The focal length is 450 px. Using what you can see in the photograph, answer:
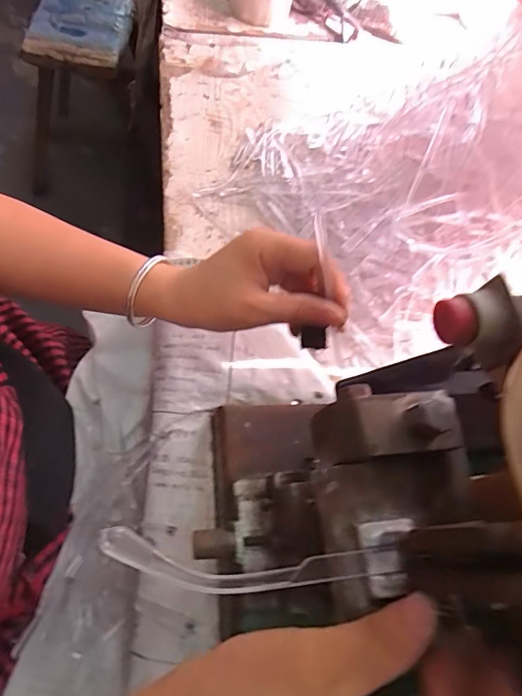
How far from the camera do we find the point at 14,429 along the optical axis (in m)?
0.327

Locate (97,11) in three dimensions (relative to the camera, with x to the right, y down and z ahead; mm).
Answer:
(-433, -888, 1083)

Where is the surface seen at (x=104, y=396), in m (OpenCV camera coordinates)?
(-0.185, 0.056, 0.520)

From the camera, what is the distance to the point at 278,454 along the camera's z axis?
393mm

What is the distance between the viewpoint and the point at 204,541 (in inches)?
12.84

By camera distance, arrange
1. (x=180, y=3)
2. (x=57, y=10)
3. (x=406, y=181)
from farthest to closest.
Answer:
(x=57, y=10)
(x=180, y=3)
(x=406, y=181)

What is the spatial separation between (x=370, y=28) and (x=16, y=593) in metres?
0.952

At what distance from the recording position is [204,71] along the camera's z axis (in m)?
0.647

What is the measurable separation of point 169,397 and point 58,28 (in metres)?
1.118

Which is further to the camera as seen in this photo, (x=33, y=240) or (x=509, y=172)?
(x=509, y=172)

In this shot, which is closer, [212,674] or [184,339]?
[212,674]

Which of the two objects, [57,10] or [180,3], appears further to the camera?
[57,10]

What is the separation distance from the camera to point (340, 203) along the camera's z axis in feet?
1.748

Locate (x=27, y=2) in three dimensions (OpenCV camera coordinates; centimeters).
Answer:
(-100.5, -148.1, 173.1)

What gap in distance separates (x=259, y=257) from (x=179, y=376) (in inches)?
6.93

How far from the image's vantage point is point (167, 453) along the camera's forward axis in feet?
1.379

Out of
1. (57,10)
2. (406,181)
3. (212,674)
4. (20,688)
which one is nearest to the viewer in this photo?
(212,674)

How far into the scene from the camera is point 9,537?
321mm

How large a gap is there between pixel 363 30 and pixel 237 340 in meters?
0.662

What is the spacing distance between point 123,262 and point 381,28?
0.707m

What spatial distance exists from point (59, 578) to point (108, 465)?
0.115 metres

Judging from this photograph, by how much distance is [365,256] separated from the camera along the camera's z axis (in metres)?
0.506

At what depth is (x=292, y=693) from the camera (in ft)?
0.621
